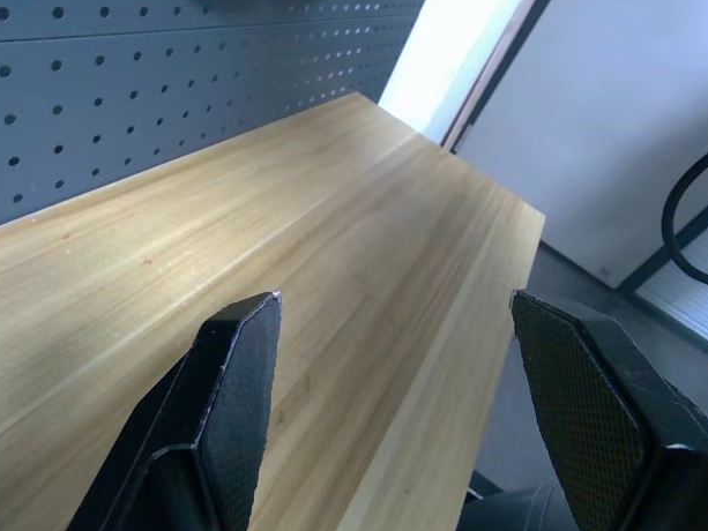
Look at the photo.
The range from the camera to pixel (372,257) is 373mm.
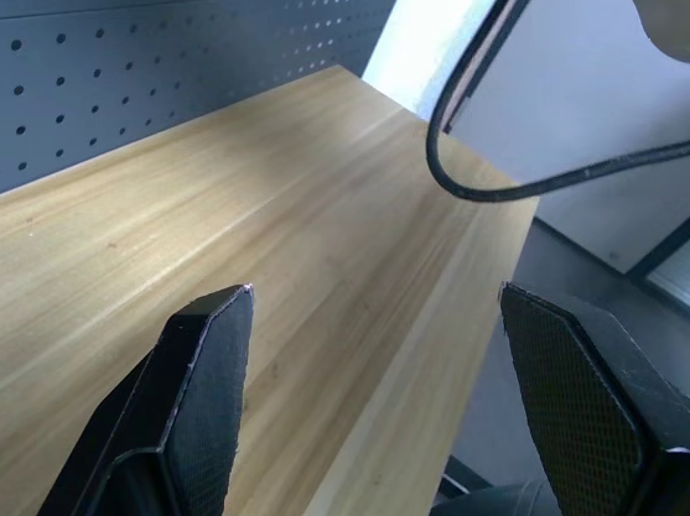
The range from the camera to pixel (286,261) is 338mm.
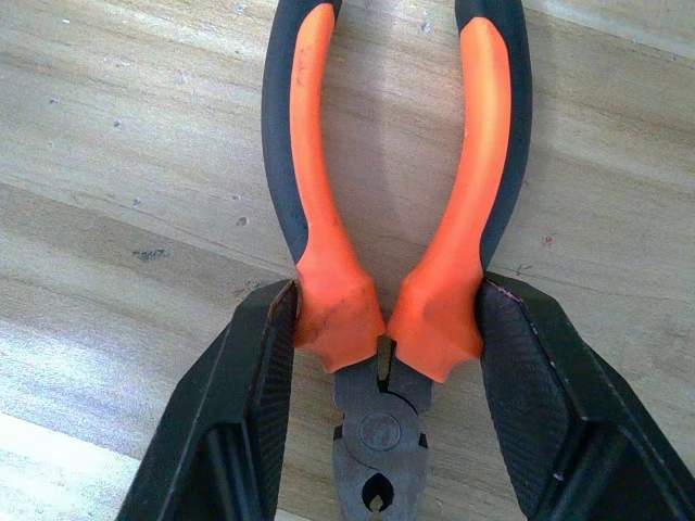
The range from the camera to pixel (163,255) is 110mm.
